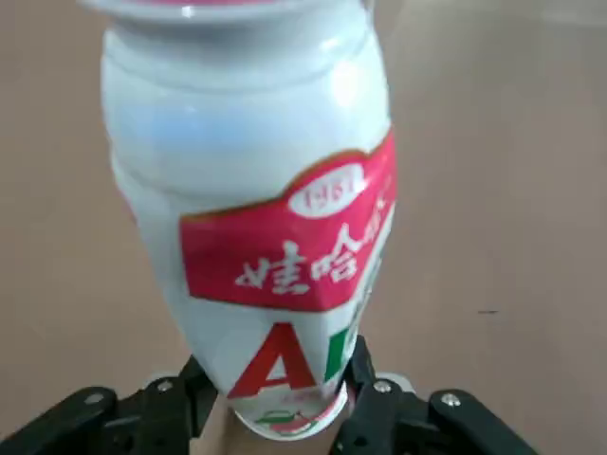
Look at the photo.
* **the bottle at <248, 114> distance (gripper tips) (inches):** 4.9
